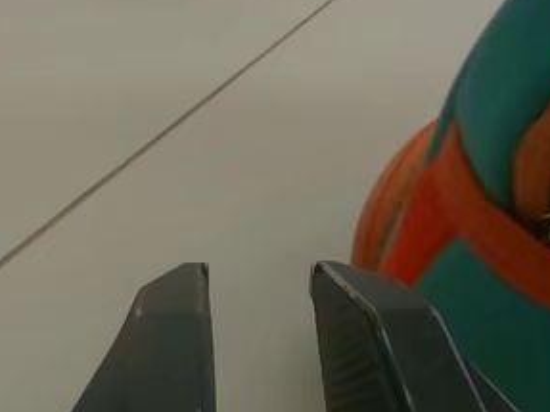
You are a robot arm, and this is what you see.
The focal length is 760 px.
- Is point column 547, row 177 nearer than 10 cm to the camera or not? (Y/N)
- N
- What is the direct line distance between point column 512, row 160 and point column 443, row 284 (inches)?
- 1.2 in
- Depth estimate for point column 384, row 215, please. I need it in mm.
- 217 mm
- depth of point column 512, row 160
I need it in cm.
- 15.3 cm
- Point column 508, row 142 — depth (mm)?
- 154 mm
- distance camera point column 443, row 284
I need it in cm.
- 16.7 cm
